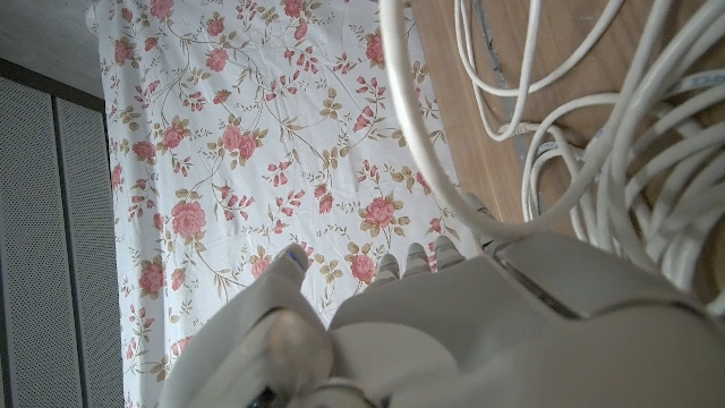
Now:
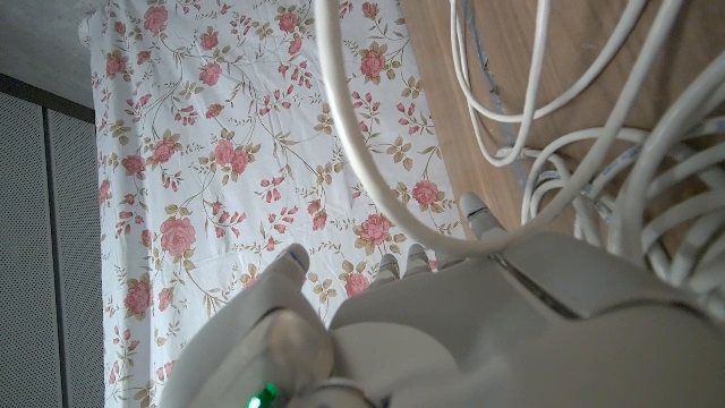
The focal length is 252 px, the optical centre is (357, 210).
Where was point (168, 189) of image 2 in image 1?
[178, 174]
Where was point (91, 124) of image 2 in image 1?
[99, 112]
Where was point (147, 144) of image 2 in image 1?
[157, 130]
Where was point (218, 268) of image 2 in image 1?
[227, 249]
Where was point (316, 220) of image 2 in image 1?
[322, 203]
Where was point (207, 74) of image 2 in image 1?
[214, 60]
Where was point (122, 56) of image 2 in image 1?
[130, 42]
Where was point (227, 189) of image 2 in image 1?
[235, 174]
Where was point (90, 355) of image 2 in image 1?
[104, 336]
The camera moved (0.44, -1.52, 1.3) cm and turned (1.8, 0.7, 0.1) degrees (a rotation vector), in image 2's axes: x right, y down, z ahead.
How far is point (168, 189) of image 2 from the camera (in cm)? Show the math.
In image 1: (178, 174)
Lens distortion: small
With the camera's turn undone = (178, 174) rotated by (-1.8, -0.7, -0.1) degrees = (174, 182)
Shift in y = 182 - 189 = -7 px, too small to triangulate
Depth by eye ≈ 59.0 cm
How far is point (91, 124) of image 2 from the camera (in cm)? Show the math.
In image 1: (99, 112)
Lens distortion: small, but non-square pixels can throw off triangulation
Depth by eye ≈ 131.5 cm
